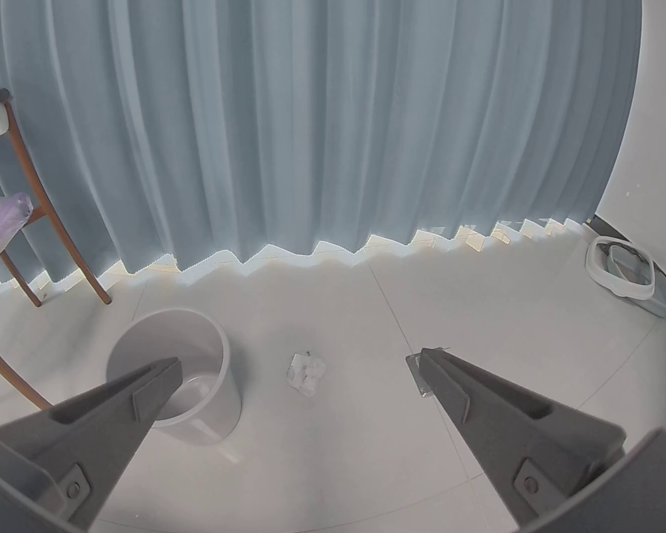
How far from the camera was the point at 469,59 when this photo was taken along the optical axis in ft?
1.82

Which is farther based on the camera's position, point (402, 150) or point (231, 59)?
point (402, 150)

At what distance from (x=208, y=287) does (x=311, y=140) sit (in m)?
0.56

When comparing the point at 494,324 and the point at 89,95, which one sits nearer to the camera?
the point at 89,95

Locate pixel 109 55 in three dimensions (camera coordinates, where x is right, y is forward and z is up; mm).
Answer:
(-563, 380, 526)

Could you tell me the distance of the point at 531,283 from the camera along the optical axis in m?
0.87

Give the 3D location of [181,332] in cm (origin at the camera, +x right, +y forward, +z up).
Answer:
(-30.0, 47.0, -13.9)

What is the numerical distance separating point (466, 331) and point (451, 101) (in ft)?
2.17

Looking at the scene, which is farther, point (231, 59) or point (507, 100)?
point (507, 100)

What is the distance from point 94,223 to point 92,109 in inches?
15.46

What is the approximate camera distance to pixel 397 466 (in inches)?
18.17

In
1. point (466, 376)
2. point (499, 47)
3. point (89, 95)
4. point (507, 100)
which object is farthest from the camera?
point (507, 100)

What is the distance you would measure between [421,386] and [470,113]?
775mm

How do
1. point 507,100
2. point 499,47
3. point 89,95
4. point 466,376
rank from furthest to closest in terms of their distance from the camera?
point 507,100 → point 499,47 → point 89,95 → point 466,376

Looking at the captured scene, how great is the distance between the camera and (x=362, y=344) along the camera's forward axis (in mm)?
684

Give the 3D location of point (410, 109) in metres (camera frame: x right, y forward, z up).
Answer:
(0.234, 0.660, 0.445)

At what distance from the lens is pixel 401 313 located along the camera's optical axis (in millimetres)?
765

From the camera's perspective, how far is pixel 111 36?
35.4 centimetres

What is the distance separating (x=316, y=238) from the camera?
0.87 metres

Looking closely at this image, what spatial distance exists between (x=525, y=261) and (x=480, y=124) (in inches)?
23.88

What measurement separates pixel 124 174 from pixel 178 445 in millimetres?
722

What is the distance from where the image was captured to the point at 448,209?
2.951 feet

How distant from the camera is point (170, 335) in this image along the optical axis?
463 millimetres
